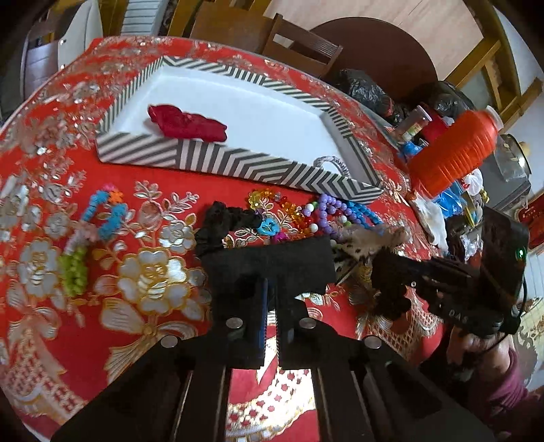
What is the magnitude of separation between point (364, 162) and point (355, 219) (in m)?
0.099

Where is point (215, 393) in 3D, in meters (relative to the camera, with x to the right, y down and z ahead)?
(-0.016, 0.048, 0.045)

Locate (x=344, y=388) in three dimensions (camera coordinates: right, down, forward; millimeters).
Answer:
(21, 47, 46)

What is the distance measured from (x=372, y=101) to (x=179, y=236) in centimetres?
103.2

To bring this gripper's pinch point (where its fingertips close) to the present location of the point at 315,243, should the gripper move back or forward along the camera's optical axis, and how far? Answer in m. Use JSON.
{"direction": "forward", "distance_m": 0.033}

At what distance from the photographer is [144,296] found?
117mm

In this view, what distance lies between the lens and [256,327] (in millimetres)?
74

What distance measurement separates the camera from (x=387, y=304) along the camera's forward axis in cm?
18.8

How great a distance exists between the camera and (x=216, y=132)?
0.470ft

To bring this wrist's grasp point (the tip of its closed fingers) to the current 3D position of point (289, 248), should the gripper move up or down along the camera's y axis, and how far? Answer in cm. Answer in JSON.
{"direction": "up", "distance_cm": 2.0}

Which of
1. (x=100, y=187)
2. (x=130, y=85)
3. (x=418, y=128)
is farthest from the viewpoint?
(x=418, y=128)

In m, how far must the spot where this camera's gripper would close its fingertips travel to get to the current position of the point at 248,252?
0.026

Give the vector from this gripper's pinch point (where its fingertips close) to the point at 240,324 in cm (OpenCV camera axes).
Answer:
(-1.2, 0.2, -5.7)

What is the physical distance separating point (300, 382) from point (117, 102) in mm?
302

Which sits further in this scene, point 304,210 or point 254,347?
point 304,210

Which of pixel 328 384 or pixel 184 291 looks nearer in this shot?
pixel 328 384

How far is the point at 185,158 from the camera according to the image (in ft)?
0.518

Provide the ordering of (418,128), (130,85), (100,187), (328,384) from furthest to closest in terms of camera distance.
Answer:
1. (418,128)
2. (130,85)
3. (100,187)
4. (328,384)

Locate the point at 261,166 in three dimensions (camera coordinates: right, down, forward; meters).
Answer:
(-0.010, -0.056, 0.183)

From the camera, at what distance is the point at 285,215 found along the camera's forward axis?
0.207m

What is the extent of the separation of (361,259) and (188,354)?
16.3 cm

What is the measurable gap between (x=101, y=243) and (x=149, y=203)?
5.2 cm

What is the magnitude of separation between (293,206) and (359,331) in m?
0.148

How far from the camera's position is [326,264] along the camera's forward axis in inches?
6.48

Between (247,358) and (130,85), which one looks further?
(130,85)

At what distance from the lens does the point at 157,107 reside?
0.124 m

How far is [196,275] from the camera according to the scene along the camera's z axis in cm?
14.2
